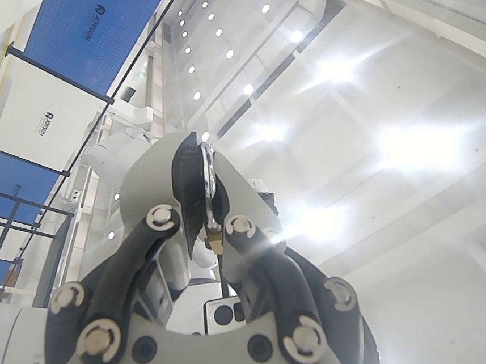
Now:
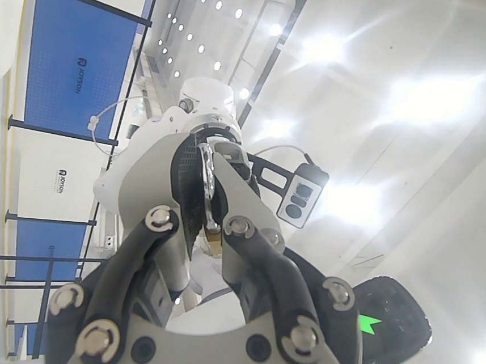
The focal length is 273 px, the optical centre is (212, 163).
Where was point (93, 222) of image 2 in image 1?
[66, 173]
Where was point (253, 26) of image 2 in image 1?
[276, 26]
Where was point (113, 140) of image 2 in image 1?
[109, 98]
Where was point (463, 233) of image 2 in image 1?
[411, 278]
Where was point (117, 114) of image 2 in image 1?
[120, 74]
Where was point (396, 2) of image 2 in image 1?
[417, 46]
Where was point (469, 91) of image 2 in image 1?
[457, 150]
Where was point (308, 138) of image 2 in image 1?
[296, 150]
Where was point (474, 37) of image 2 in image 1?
[478, 101]
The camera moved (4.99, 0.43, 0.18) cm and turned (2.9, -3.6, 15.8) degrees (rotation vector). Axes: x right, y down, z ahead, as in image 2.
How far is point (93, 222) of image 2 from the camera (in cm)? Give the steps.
In image 1: (66, 173)
Lens distortion: small
With the camera's turn undone = (66, 173) rotated by (-2.9, 3.6, -15.8) degrees = (96, 222)
Shift in x = 96 - 93 = 3 px, too small to triangulate
Depth ≈ 417.0 cm
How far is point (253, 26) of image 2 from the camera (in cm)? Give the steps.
In image 1: (276, 26)
Lens distortion: small
With the camera's turn undone = (276, 26) rotated by (-2.9, 3.6, -15.8) degrees = (255, 27)
Shift in x = 255 - 253 = 2 px, too small to triangulate
Depth ≈ 777.2 cm
